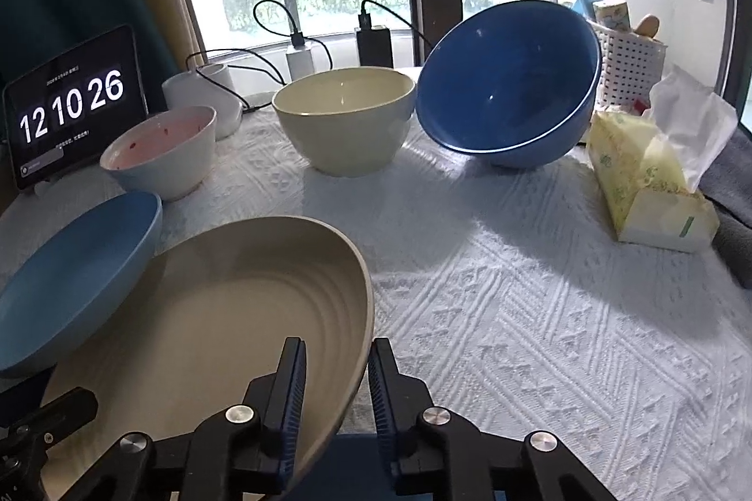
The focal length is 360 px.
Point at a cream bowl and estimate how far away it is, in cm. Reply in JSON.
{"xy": [348, 117], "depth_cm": 23.7}
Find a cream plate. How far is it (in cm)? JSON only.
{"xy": [207, 320], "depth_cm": 18.9}
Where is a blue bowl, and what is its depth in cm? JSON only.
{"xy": [508, 83], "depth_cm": 28.3}
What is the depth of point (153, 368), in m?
0.172
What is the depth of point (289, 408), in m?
0.085
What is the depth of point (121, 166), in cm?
30.4
